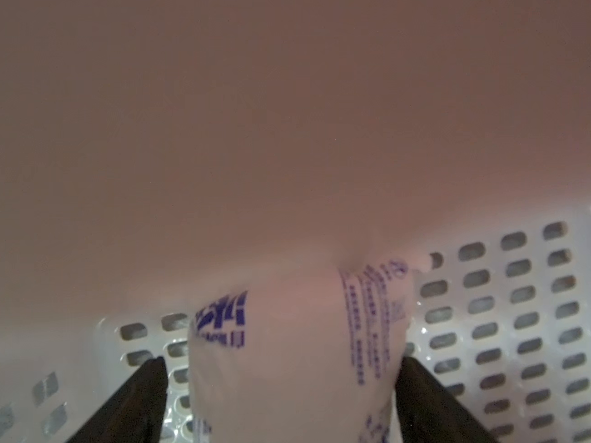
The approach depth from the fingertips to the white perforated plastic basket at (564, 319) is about 23 mm.
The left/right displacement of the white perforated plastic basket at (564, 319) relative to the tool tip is 108 mm to the right.
